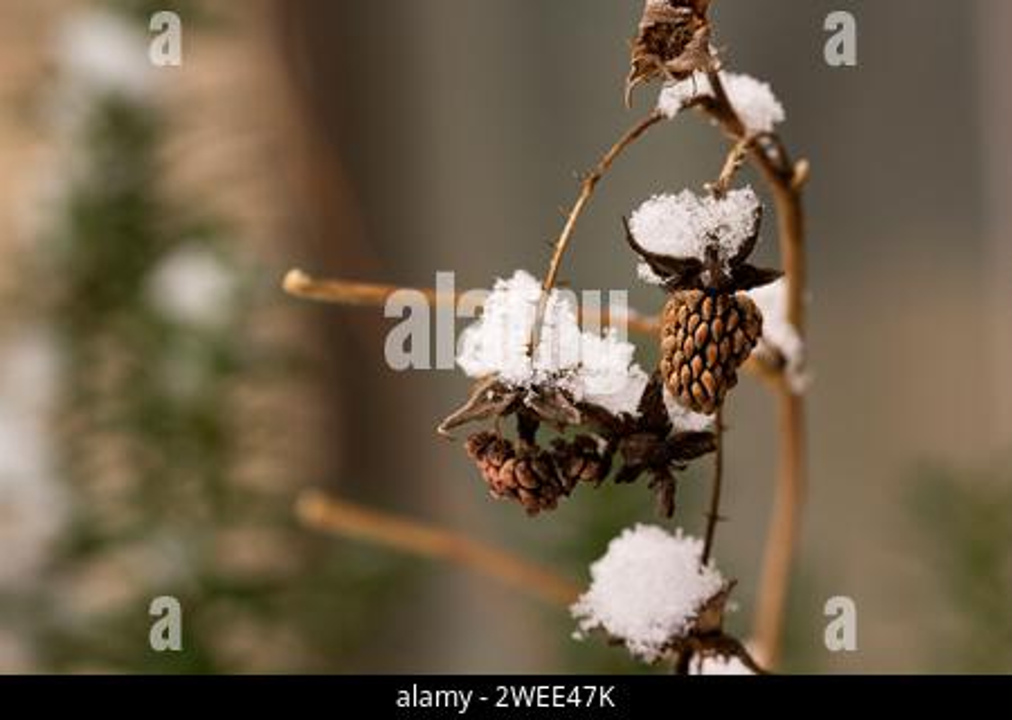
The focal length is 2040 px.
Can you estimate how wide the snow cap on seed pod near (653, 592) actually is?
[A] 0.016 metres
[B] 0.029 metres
[A] 0.016 metres
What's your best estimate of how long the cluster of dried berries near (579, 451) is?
0.026 metres
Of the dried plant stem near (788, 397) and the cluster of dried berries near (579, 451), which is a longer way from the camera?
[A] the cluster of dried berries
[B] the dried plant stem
[B] the dried plant stem
